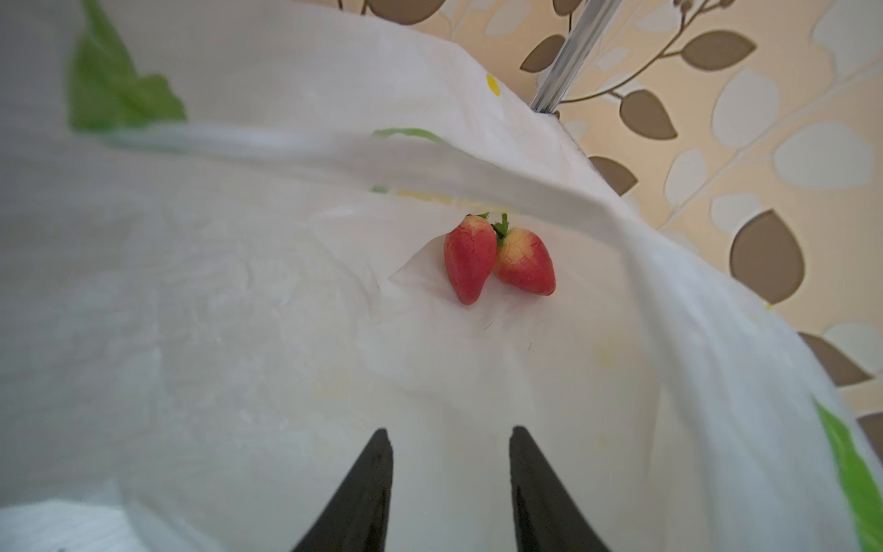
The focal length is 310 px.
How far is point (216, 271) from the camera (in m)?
0.22
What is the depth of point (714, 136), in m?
0.42
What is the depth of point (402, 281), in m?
0.27
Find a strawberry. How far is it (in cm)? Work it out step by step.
Pixel: (522, 267)
Edge pixels: (506, 283), (538, 236)
Apparent size = √((538 − 506)² + (283 − 236)²) = 57 px
True size ≈ 5.2 cm
Depth = focal length × true size ÷ apparent size = 310 × 5.2 ÷ 57 = 28.3 cm
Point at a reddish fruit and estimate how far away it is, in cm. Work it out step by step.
Pixel: (470, 242)
Edge pixels: (460, 300), (476, 216)
Apparent size = √((476 − 460)² + (300 − 216)²) = 86 px
True size ≈ 7.4 cm
Depth = focal length × true size ÷ apparent size = 310 × 7.4 ÷ 86 = 26.7 cm
